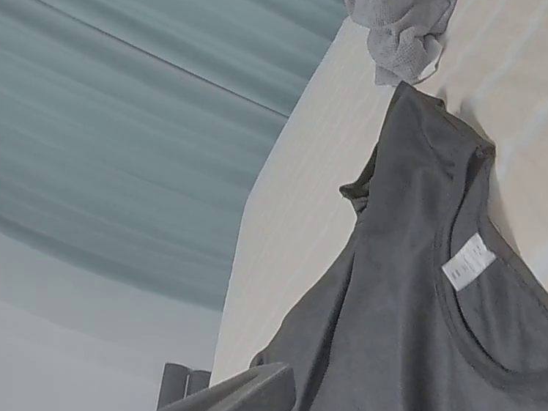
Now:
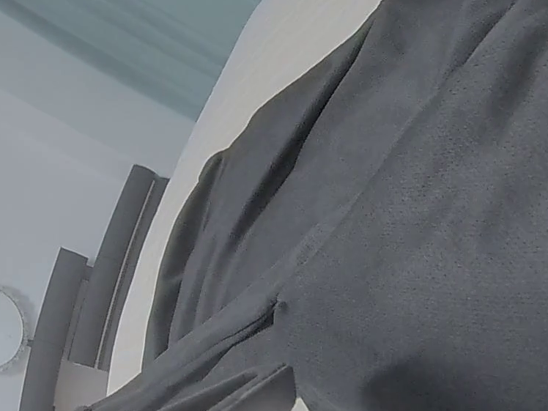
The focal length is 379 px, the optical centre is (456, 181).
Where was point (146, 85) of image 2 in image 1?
[159, 284]
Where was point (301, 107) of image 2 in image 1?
[323, 313]
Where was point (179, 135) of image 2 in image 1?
[204, 330]
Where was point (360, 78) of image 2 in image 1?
[358, 292]
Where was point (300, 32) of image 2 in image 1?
[298, 237]
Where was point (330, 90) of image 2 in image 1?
[339, 302]
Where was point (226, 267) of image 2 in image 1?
out of view
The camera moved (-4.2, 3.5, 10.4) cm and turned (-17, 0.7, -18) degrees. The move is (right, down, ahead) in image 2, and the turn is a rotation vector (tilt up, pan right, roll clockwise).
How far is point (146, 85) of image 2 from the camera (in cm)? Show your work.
In image 1: (159, 284)
Lens distortion: too large to triangulate
Estimated depth ~ 195.7 cm
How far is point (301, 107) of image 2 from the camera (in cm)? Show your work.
In image 1: (323, 313)
Lens distortion: too large to triangulate
Estimated depth ~ 28.2 cm
